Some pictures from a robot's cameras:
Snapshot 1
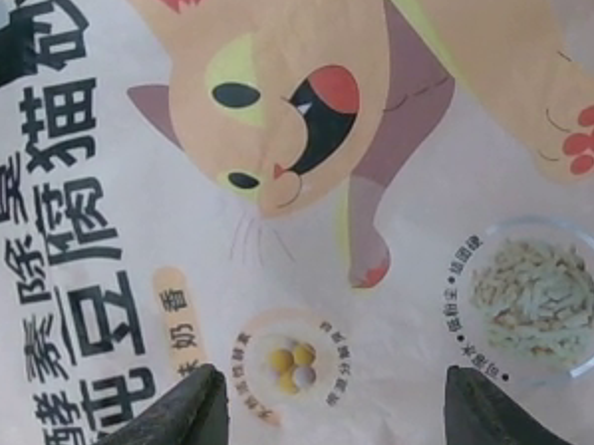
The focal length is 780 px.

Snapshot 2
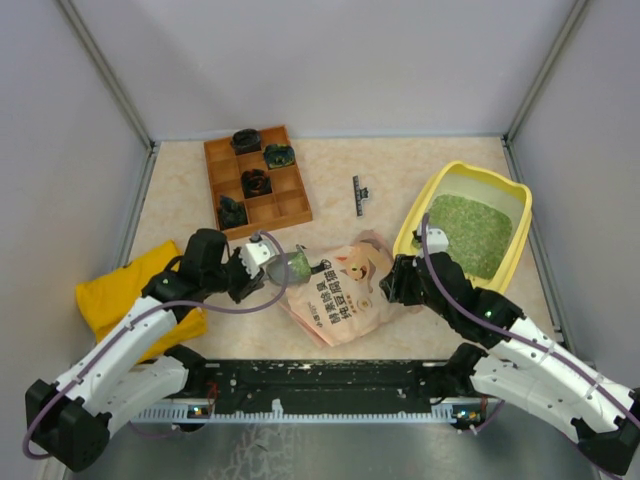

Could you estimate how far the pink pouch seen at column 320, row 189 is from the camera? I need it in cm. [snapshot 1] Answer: About 23 centimeters from the camera.
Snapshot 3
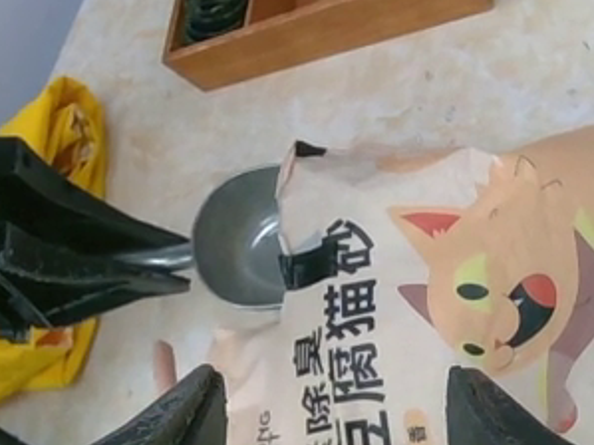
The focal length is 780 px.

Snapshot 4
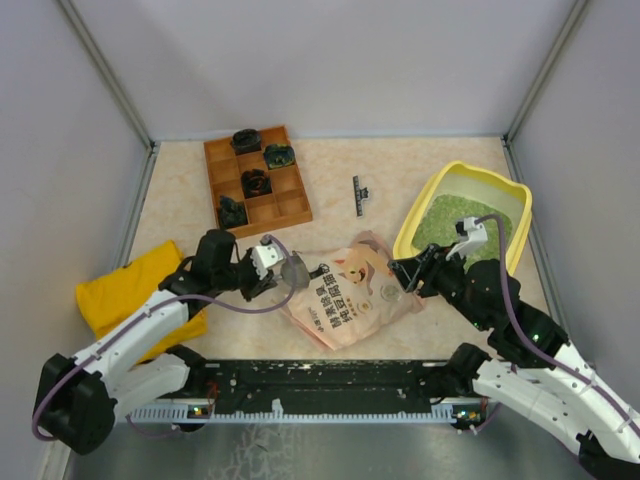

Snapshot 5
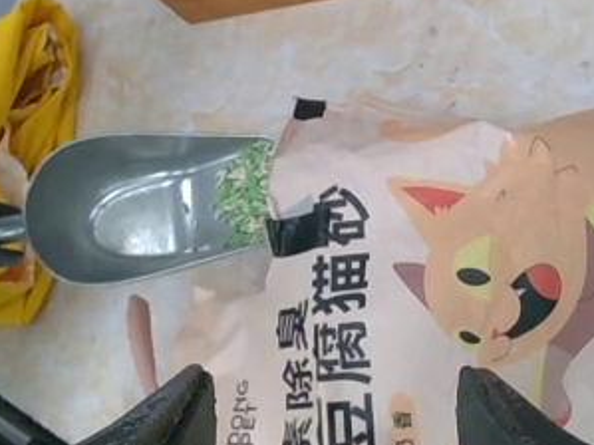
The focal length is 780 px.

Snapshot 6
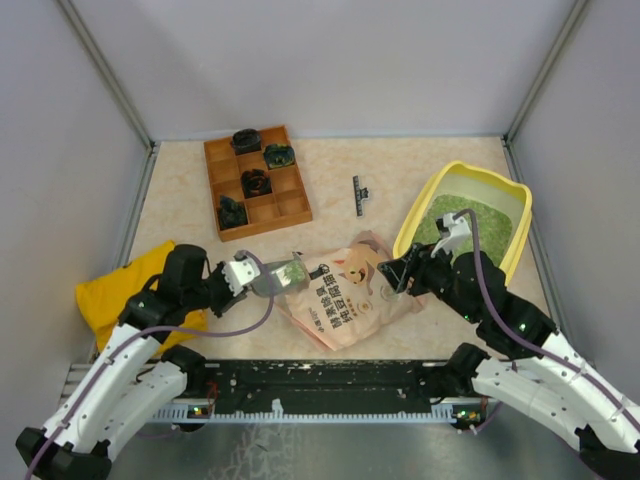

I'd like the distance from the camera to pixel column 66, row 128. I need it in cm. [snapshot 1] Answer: Somewhere near 24 centimeters.
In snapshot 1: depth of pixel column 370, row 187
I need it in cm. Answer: That's 23 centimeters.
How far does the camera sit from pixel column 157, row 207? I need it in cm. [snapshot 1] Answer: 24 centimeters from the camera.
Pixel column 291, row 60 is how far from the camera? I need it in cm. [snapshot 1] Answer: Roughly 23 centimeters from the viewpoint.
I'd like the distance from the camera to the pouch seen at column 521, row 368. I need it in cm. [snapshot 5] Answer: Estimated at 31 centimeters.
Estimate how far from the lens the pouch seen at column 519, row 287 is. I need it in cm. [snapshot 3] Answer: 32 centimeters or so.
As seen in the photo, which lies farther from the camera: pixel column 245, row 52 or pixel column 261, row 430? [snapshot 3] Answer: Pixel column 245, row 52 is further away.
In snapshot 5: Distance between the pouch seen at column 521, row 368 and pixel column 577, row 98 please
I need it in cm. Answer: About 18 centimeters, straight-line.
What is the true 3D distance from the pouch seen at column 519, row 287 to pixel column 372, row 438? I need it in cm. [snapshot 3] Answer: I'd say 9 centimeters.
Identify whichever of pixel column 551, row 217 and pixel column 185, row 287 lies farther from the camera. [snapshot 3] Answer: My answer is pixel column 185, row 287.
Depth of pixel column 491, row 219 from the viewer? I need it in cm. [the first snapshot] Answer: I'd say 23 centimeters.
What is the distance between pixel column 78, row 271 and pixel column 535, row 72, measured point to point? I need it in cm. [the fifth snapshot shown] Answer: Estimated: 27 centimeters.
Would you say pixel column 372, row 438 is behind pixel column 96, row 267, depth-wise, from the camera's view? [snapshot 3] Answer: No
